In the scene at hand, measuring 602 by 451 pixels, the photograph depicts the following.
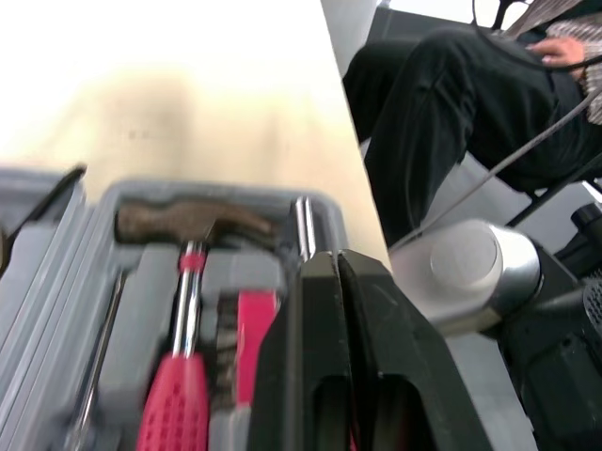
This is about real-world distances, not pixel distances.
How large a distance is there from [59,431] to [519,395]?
0.260 metres

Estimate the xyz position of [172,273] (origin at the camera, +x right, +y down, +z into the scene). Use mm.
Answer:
(-57, 20, 159)

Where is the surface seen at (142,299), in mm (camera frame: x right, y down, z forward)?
(-66, 29, 149)

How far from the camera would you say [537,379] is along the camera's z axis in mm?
233

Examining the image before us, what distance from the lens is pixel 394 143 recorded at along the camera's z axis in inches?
30.43

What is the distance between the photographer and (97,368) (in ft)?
0.425

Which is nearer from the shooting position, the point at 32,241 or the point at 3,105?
the point at 32,241

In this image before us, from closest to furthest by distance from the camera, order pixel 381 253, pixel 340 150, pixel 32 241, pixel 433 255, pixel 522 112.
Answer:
pixel 32 241 → pixel 381 253 → pixel 340 150 → pixel 433 255 → pixel 522 112

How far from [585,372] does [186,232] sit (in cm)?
23.8

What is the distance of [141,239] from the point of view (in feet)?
0.554

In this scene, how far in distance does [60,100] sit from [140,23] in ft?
0.460

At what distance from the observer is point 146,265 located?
0.160 metres

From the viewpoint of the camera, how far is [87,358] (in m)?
0.132

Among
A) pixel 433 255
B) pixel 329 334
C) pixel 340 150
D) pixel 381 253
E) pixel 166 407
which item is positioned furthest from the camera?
pixel 433 255

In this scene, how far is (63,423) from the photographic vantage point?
11.8cm

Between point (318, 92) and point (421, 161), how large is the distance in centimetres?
52.0

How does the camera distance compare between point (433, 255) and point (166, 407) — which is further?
point (433, 255)

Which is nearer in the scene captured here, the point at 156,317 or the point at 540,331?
the point at 156,317

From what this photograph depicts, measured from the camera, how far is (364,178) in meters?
0.245

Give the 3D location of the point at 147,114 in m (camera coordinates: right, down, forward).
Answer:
(-0.107, -0.077, 0.251)

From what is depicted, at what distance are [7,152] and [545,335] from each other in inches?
13.59

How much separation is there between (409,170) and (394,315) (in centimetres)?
76.4

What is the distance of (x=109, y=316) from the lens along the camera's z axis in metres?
0.143
